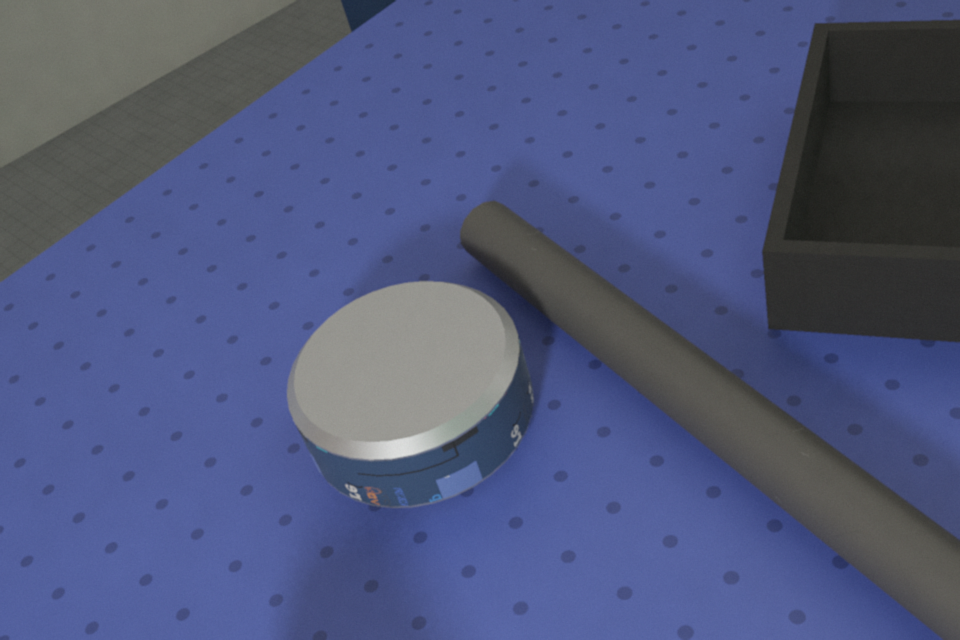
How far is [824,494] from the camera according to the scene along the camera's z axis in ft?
1.158

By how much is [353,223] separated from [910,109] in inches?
9.69

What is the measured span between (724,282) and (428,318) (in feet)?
0.386

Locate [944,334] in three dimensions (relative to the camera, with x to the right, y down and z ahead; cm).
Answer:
(16.1, 0.5, 41.2)

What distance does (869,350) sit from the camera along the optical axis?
419mm

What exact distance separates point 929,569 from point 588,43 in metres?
0.351

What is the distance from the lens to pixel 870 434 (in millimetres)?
393

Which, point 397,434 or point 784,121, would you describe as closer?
point 397,434

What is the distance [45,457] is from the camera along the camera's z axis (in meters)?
0.474

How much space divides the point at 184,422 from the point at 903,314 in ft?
0.896

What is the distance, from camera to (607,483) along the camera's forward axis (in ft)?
1.323

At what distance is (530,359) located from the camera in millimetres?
453

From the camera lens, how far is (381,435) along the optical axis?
39.4 centimetres

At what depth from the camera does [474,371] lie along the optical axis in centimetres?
40.5

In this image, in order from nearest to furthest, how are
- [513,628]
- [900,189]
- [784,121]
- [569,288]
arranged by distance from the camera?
[513,628], [569,288], [900,189], [784,121]

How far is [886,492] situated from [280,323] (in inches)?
10.16

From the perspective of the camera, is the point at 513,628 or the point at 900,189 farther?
the point at 900,189

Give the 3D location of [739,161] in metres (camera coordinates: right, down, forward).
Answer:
(0.111, -0.068, 0.509)

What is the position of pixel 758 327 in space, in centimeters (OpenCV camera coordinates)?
(10.3, 0.3, 43.8)

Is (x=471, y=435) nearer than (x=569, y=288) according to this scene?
Yes

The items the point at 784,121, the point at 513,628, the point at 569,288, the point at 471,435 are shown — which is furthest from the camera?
the point at 784,121

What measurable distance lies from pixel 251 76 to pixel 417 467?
213.7 centimetres

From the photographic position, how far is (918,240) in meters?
0.448
